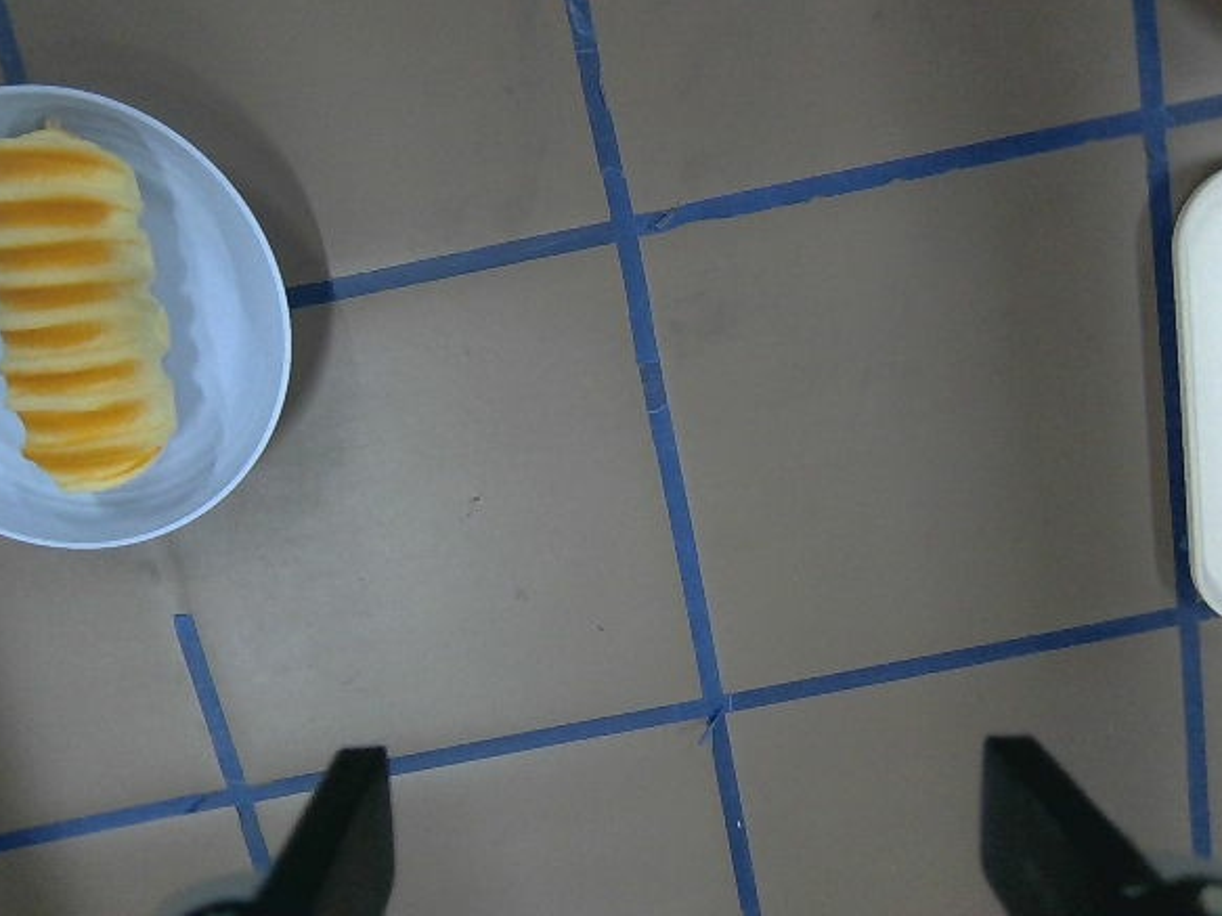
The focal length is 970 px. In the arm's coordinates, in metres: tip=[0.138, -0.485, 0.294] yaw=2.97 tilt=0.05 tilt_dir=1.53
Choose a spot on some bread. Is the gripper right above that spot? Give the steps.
Bread: at (80, 319)
Where the gripper would land: (630, 435)
Offset right in the picture ≈ -0.224 m
Offset up in the picture ≈ 0.064 m
Picture right, in the arm's axes = (cos(yaw), sin(yaw)) = (cos(2.97), sin(2.97)) = (-0.985, 0.171)
Picture up, in the arm's axes = (-sin(yaw), cos(yaw)) = (-0.171, -0.985)
Move = offset right * picture right + offset up * picture up = -0.224 * (-0.985, 0.171) + 0.064 * (-0.171, -0.985) = (0.210, -0.101) m
New position = tip + move = (0.138, -0.485) + (0.210, -0.101) = (0.348, -0.586) m
Length of the move = sqrt(0.210^2 + (-0.101)^2) = 0.233 m
Lined up (within 0.02 m)? 0.233 >= 0.02, so no
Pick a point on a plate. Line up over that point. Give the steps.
Plate: at (219, 281)
Where the gripper would land: (630, 435)
Offset right in the picture ≈ -0.183 m
Offset up in the picture ≈ 0.077 m
Picture right, in the arm's axes = (cos(yaw), sin(yaw)) = (cos(2.97), sin(2.97)) = (-0.985, 0.171)
Picture up, in the arm's axes = (-sin(yaw), cos(yaw)) = (-0.171, -0.985)
Move = offset right * picture right + offset up * picture up = -0.183 * (-0.985, 0.171) + 0.077 * (-0.171, -0.985) = (0.167, -0.107) m
New position = tip + move = (0.138, -0.485) + (0.167, -0.107) = (0.305, -0.592) m
Length of the move = sqrt(0.167^2 + (-0.107)^2) = 0.198 m
Lined up before the move (within 0.02 m)? 0.198 >= 0.02, so no
